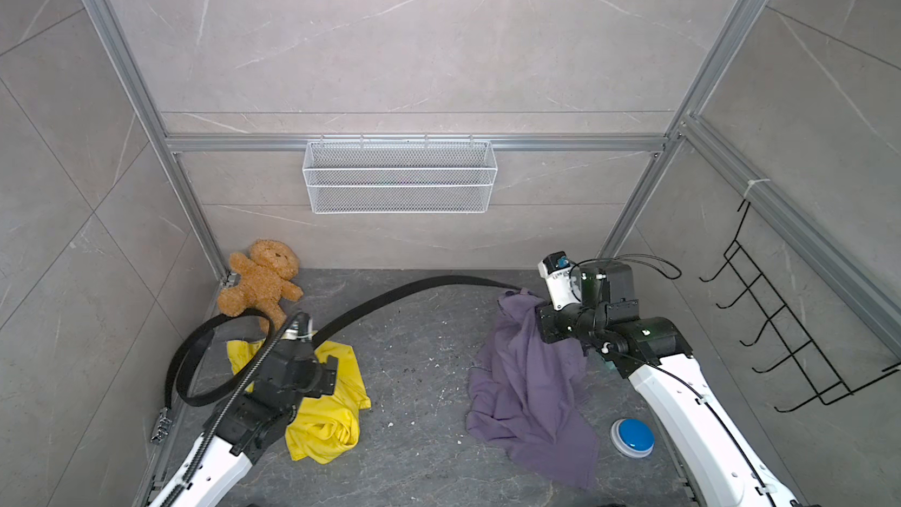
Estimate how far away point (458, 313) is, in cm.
112.4
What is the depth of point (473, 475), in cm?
84.6
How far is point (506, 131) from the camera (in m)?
0.925
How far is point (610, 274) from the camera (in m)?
0.534
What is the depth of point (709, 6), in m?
0.749
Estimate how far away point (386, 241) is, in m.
1.182
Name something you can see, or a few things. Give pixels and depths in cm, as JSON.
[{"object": "white wire mesh basket", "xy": [330, 177], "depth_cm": 91.0}, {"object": "black wire hook rack", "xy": [828, 387], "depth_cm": 58.9}]
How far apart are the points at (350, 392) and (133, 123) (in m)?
0.766
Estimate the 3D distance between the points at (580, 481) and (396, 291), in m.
0.575
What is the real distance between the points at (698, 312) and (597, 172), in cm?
41.3
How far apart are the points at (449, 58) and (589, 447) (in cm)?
88.9
